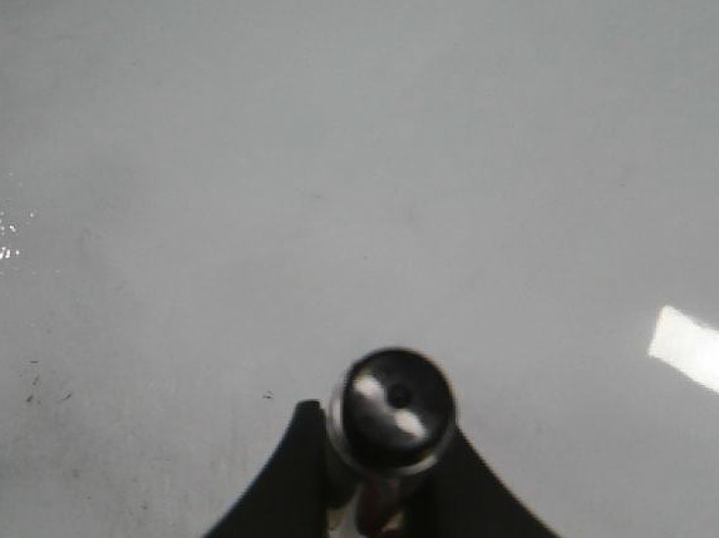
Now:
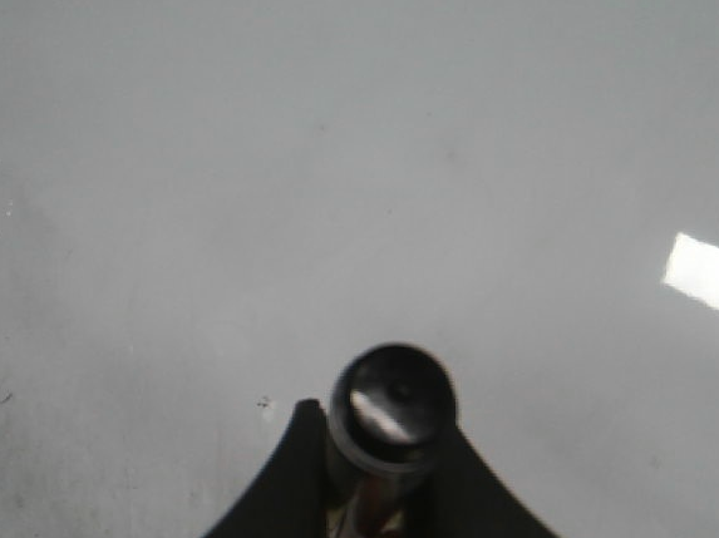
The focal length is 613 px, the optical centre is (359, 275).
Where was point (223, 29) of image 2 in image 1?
[246, 121]
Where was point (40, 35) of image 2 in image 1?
[100, 120]
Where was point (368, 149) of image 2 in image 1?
[352, 212]
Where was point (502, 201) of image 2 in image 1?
[446, 250]
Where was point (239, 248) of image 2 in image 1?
[253, 283]
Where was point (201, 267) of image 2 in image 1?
[223, 297]
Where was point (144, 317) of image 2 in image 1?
[179, 334]
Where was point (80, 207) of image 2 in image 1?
[130, 252]
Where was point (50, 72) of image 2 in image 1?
[108, 149]
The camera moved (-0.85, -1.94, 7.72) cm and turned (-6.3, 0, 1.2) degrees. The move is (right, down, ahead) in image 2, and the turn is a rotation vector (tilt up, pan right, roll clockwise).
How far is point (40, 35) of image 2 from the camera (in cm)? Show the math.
In image 1: (100, 120)
Lens distortion: small
With the camera's turn undone = (100, 120) rotated by (6.3, 0, -1.2) degrees = (87, 52)
Shift in x = 87 - 40 = 47 px
Pixels from centre = 87 - 359 = -272 px
Depth = (focal length · move right - pixels from centre · move ahead) / shift = (613 · (-0.85) - (-272) · 7.72) / 47 = (-521.05 - (-2099.84)) / 47 = 1578.79 / 47 = 33.6 cm
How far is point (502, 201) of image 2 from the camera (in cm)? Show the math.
In image 1: (446, 250)
Lens distortion: small
With the camera's turn undone = (446, 250) rotated by (6.3, 0, -1.2) degrees = (446, 180)
Shift in x = 446 - 502 = -56 px
Pixels from centre = 446 - 359 = 87 px
Depth = (focal length · move right - pixels from centre · move ahead) / shift = (613 · (-0.85) - 87 · 7.72) / (-56) = (-521.05 - 671.64) / (-56) = -1192.69 / (-56) = 21.3 cm
